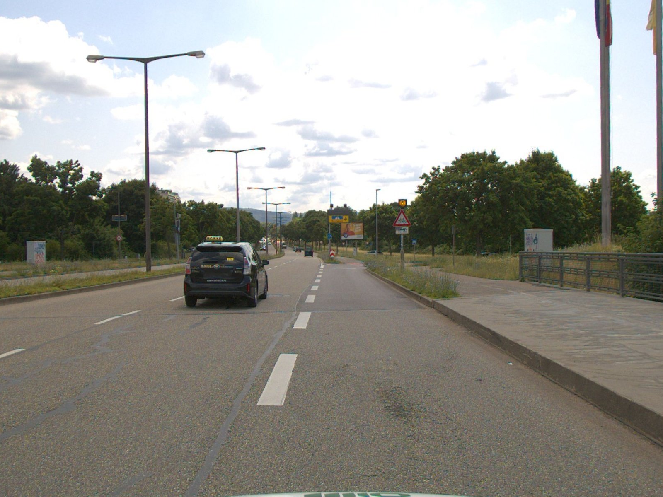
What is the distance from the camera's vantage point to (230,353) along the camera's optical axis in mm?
9355

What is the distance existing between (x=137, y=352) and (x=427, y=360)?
398 centimetres

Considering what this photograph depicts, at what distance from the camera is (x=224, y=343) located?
10159 mm

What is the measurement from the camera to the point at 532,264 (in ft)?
79.1

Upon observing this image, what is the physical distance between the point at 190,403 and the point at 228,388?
71cm

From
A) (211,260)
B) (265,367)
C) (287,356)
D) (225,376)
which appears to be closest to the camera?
(225,376)

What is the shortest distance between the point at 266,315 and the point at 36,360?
6174 mm

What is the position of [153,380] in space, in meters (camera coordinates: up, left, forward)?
(-1.39, 1.97, 7.40)

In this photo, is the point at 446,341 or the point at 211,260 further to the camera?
the point at 211,260

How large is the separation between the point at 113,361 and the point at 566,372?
5.58 m

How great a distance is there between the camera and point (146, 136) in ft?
104

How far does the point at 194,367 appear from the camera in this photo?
827 cm

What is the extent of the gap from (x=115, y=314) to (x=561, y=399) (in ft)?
33.4

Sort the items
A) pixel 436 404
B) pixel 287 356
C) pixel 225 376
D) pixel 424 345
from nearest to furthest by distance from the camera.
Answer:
pixel 436 404 → pixel 225 376 → pixel 287 356 → pixel 424 345

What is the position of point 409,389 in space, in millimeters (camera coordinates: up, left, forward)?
(-1452, -847, 7264)

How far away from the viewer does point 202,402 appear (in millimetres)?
6466

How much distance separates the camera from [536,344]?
9.20 metres

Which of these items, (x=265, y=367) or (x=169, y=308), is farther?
(x=169, y=308)

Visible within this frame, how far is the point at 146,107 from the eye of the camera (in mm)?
31635

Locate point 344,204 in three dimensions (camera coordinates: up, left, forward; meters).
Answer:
(4.81, -1.50, 77.36)

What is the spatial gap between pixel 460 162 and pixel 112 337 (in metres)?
68.2

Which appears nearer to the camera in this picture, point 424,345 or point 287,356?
point 287,356

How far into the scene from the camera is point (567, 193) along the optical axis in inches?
3142
